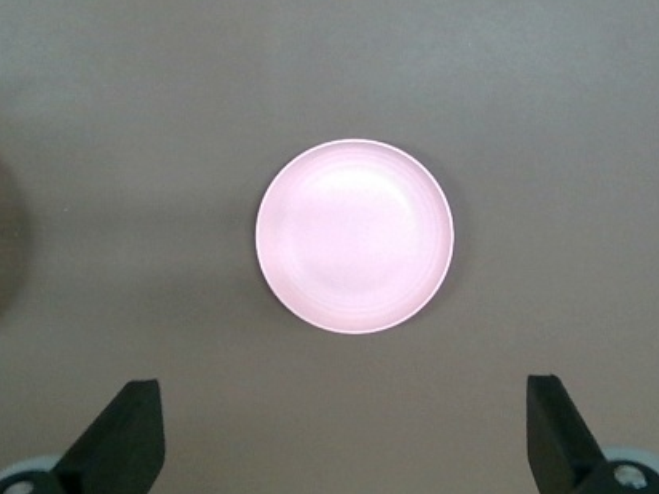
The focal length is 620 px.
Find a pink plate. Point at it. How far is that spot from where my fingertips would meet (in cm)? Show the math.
Where the fingertips would meet: at (345, 389), depth ≈ 16.4 cm
Pink plate: at (355, 235), depth ≈ 63.5 cm
Forward = object depth - fingertip depth = 63.5 - 16.4 = 47.1 cm
Right of the fingertips ≈ -2.0 cm
Down from the fingertips ≈ 1.4 cm
Distance = sqrt(forward^2 + right^2 + down^2) = sqrt(47.1^2 + (-2.0)^2 + 1.4^2) = 47.2 cm
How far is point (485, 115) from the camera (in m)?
0.632
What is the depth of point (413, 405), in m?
0.658
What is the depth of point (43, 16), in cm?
61.9
